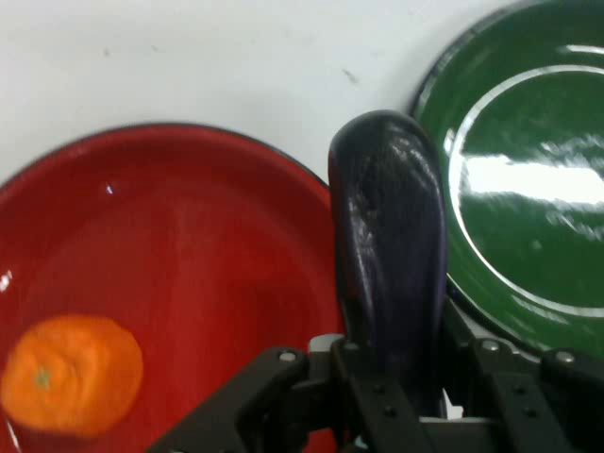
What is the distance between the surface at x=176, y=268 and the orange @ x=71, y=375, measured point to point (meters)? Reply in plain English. Between the surface at x=176, y=268 and the orange @ x=71, y=375, the distance is 0.084 m.
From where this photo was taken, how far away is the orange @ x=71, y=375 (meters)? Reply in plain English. The estimated depth of the orange @ x=71, y=375 from the camera is 0.265 m.
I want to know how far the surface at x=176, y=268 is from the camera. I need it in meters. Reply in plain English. In this image, the depth of the surface at x=176, y=268 is roughly 0.327 m.
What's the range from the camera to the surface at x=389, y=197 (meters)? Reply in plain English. The distance between the lens and the surface at x=389, y=197 is 0.160 m.
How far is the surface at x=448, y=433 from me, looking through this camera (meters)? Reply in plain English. The image puts the surface at x=448, y=433 at a depth of 0.107 m.
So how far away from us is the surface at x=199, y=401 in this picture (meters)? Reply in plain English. From the look of it, the surface at x=199, y=401 is 0.312 m from the camera.
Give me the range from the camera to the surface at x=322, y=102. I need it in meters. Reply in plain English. From the look of it, the surface at x=322, y=102 is 0.349 m from the camera.
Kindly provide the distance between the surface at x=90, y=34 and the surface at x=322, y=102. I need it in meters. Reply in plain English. The estimated distance from the surface at x=322, y=102 to the surface at x=90, y=34 is 0.152 m.
